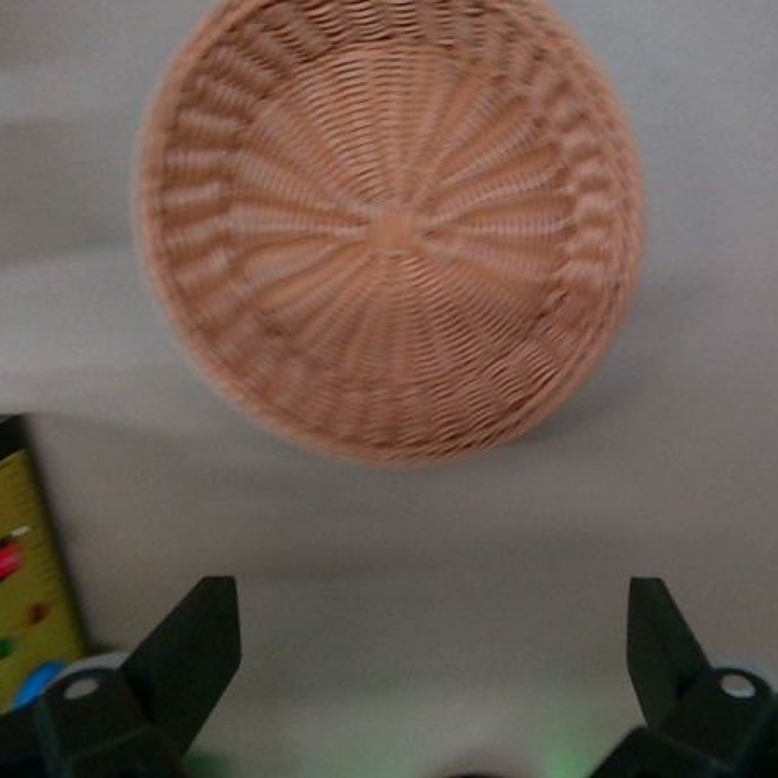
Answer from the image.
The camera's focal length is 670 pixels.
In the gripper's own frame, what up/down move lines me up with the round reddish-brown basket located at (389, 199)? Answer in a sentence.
It's 11.9 cm up.
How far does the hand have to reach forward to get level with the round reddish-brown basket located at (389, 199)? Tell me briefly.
27.9 cm forward.
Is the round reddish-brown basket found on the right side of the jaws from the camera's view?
nope
